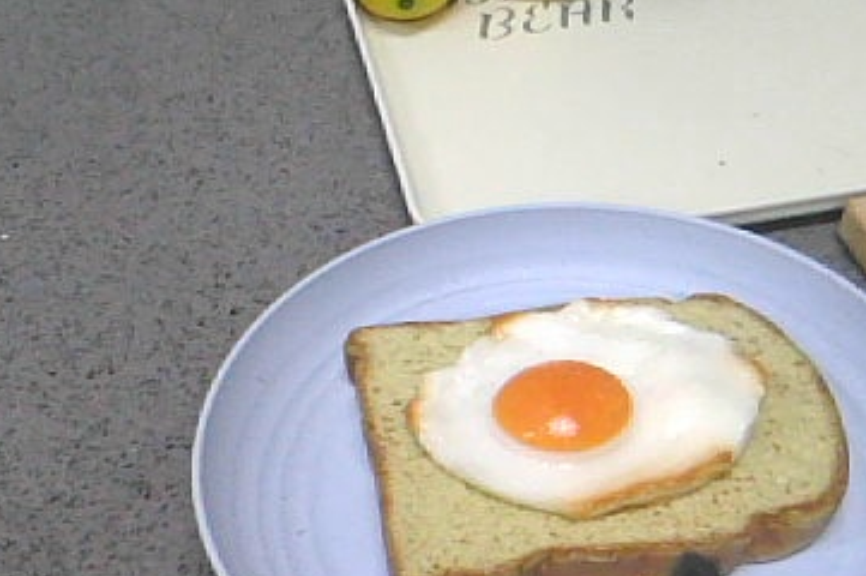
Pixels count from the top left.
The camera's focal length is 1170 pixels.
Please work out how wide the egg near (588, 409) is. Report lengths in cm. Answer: around 10.4 cm
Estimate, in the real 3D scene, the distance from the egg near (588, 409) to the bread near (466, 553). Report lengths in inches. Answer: around 2.3 in
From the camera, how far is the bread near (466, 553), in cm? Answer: around 32.4 cm
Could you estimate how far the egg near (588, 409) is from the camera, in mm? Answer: around 342 mm
